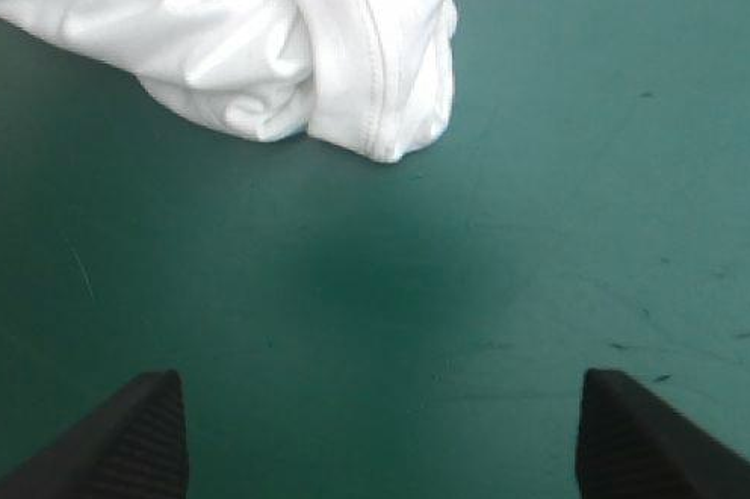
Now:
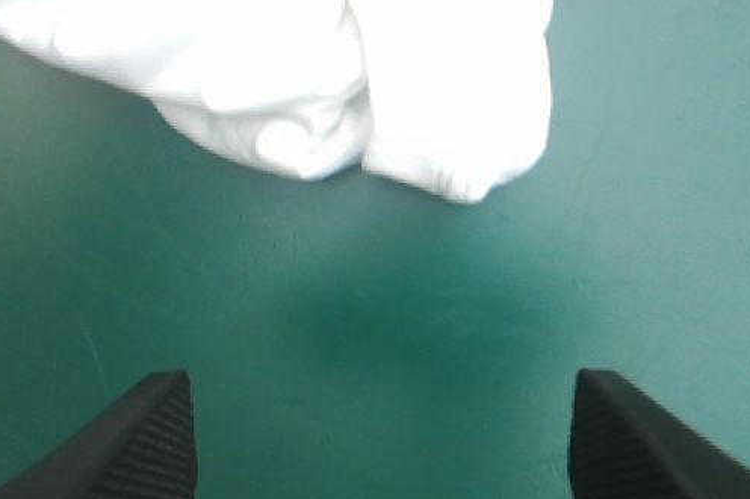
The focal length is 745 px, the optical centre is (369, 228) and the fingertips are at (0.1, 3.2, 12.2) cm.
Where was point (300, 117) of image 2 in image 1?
[259, 94]
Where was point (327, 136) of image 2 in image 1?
[280, 110]
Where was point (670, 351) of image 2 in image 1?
[537, 278]
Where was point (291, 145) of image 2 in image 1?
[251, 116]
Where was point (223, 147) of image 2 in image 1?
[196, 115]
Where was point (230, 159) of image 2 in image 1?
[201, 125]
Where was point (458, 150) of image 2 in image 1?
[380, 122]
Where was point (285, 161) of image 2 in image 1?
[247, 127]
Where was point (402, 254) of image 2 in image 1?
[337, 202]
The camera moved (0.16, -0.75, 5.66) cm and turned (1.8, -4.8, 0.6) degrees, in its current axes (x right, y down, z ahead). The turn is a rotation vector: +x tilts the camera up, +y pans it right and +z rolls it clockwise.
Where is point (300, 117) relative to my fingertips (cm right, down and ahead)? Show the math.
Match in image 1: (259, 94)
Lens distortion: small
Without the rotation = (259, 94) rotated by (-1.8, 4.8, -0.6) degrees = (321, 120)
Disparity in x = 321 - 300 = 21 px
Pixels from centre = 321 - 369 = -48 px
Depth = (focal length * move right - pixels from centre * move ahead) / disparity = (745 * 0.16 - (-48) * 5.66) / 21 = (119.2 - (-271.68)) / 21 = 390.88 / 21 = 18.6 cm
Right of the camera = (x - centre x) * depth / focal length = (300 - 369) * 18.6 / 745 = -1.7 cm
Down from the camera = (y - centre y) * depth / focal length = (117 - 228) * 18.6 / 745 = -2.8 cm
From the fingertips = (right, down, depth) - fingertips = (-1.7, -2.8, 18.6) - (0.1, 3.2, 12.2) = (-1.8, -6.0, 6.4) cm
If I closed now, would that point be between the fingertips? no
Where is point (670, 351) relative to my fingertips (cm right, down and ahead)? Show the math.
Match in image 1: (537, 278)
Lens distortion: small
Without the rotation = (537, 278) rotated by (-1.8, 4.8, -0.6) degrees = (605, 301)
Disparity in x = 605 - 670 = -65 px
Pixels from centre = 605 - 369 = 236 px
Depth = (focal length * move right - pixels from centre * move ahead) / disparity = (745 * 0.16 - 236 * 5.66) / (-65) = (119.2 - 1335.76) / (-65) = -1216.56 / (-65) = 18.7 cm
Right of the camera = (x - centre x) * depth / focal length = (670 - 369) * 18.7 / 745 = 7.6 cm
Down from the camera = (y - centre y) * depth / focal length = (351 - 228) * 18.7 / 745 = 3.1 cm
From the fingertips = (right, down, depth) - fingertips = (7.6, 3.1, 18.7) - (0.1, 3.2, 12.2) = (7.5, -0.1, 6.5) cm
If I closed now, would that point be between the fingertips? no
